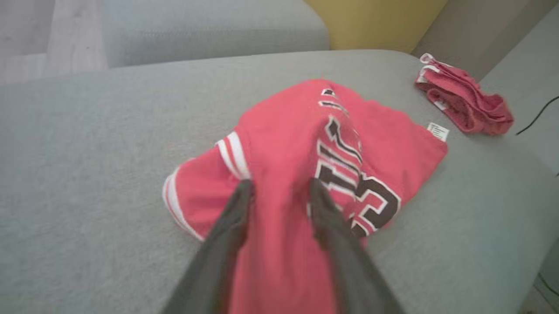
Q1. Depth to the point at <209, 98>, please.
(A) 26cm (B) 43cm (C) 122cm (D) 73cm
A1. A

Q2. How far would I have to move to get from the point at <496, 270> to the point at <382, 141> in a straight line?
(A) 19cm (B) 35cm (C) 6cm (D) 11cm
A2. A

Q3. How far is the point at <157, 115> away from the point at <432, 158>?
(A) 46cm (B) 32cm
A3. B

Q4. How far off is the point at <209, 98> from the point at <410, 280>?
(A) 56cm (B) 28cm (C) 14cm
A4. B

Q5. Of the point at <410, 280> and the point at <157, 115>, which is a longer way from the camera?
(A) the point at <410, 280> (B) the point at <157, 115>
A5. B

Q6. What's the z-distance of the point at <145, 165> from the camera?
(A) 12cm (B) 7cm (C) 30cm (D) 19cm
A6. D

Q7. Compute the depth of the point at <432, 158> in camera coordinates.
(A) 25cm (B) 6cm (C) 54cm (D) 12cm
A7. A

